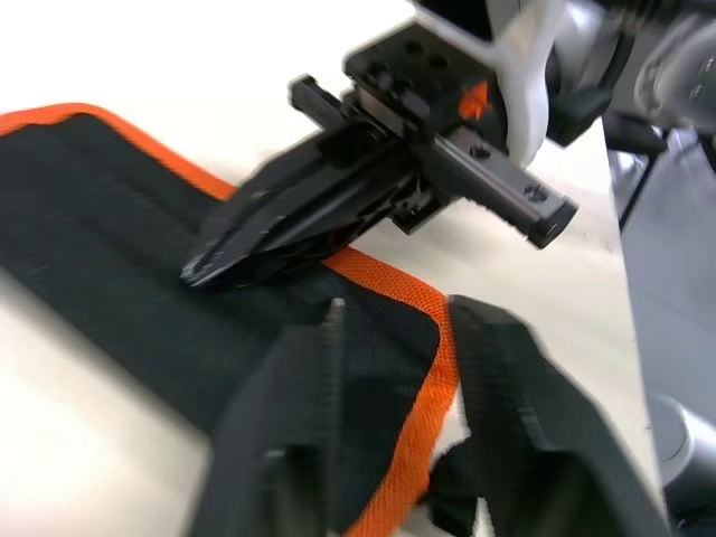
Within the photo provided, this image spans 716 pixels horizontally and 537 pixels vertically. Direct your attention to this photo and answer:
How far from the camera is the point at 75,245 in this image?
13.2 cm

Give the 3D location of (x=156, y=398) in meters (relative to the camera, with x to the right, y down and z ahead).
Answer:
(-0.052, 0.034, 0.113)

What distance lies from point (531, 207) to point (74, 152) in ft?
0.52

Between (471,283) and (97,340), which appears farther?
(471,283)

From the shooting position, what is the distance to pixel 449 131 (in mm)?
136

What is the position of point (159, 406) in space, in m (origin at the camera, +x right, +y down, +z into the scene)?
(-0.051, 0.036, 0.113)

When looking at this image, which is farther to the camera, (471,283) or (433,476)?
(471,283)

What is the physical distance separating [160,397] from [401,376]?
0.224 ft

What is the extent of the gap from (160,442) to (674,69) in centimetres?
25.3

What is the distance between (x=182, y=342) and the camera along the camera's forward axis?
118 mm

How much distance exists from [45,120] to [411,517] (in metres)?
0.19

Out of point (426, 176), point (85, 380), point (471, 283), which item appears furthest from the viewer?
point (471, 283)

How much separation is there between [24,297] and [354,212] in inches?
3.77

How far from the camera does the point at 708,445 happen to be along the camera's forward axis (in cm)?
32.7

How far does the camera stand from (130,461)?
0.348ft

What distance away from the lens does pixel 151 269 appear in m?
0.13

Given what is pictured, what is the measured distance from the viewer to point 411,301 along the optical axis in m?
0.16

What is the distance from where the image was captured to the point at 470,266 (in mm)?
192

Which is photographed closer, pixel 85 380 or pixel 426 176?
pixel 85 380

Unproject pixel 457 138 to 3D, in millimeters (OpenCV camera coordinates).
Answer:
(30, -39, 133)

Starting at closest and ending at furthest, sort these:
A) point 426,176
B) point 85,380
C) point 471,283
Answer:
point 85,380 < point 426,176 < point 471,283

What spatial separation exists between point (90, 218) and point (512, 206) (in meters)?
0.13

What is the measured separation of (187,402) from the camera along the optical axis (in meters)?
0.11
